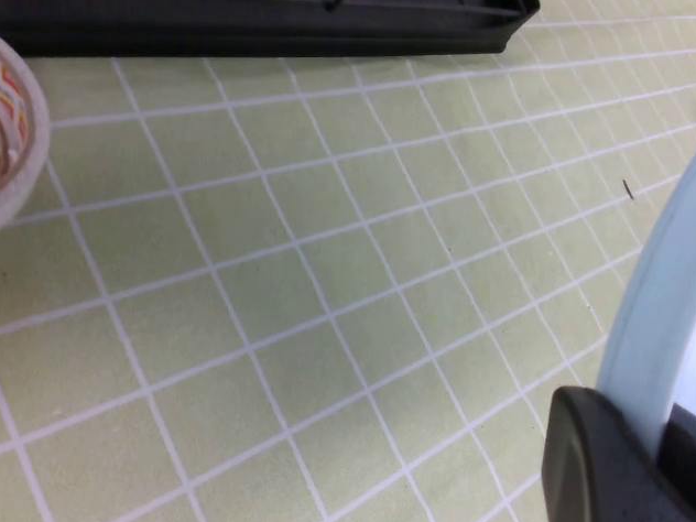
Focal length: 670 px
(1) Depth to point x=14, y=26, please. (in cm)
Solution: Point x=14, y=26 lies at roughly 28 centimetres from the camera.
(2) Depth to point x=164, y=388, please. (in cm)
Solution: Point x=164, y=388 lies at roughly 26 centimetres from the camera.
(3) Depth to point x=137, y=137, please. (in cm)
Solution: Point x=137, y=137 lies at roughly 31 centimetres from the camera.
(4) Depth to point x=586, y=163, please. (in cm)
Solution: Point x=586, y=163 lies at roughly 53 centimetres from the camera.
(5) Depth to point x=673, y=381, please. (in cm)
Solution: Point x=673, y=381 lies at roughly 9 centimetres from the camera.
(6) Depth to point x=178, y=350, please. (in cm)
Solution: Point x=178, y=350 lies at roughly 27 centimetres from the camera.
